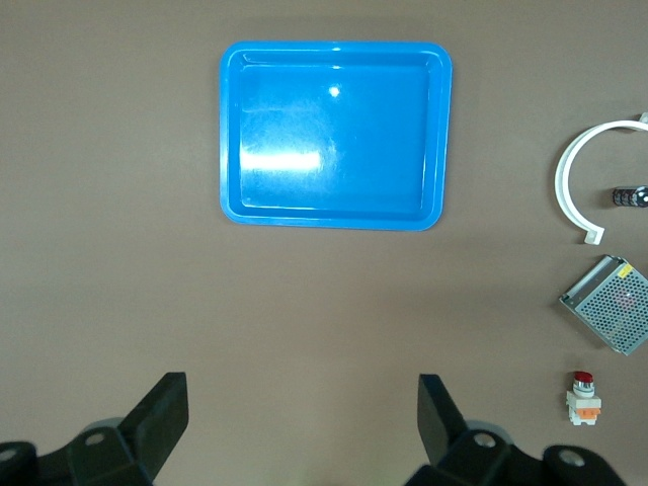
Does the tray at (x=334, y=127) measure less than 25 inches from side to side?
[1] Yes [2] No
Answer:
1
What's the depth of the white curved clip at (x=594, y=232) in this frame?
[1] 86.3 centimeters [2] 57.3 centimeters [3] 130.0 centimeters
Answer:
2
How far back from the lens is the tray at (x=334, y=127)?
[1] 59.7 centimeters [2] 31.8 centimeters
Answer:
1
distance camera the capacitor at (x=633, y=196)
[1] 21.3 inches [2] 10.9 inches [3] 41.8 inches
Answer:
1
